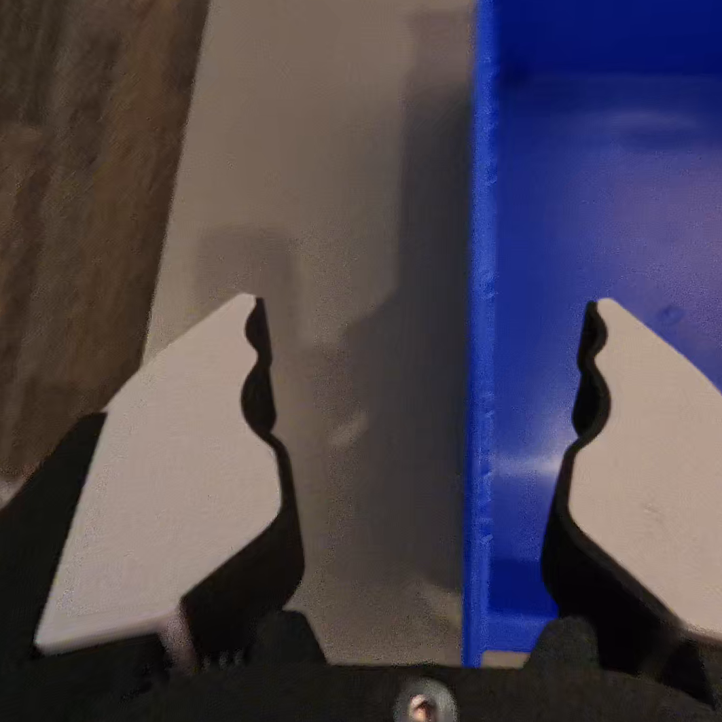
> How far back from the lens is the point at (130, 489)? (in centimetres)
Roughly 8.1 centimetres from the viewpoint.
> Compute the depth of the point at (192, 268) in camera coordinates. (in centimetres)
Close to 31.0 centimetres.
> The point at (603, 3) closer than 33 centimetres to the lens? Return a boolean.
true
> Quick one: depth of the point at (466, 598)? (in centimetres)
18.8 centimetres, roughly.
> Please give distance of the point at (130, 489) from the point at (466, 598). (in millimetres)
About 142 millimetres apart.
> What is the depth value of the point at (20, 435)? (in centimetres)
I'd say 114.1 centimetres.
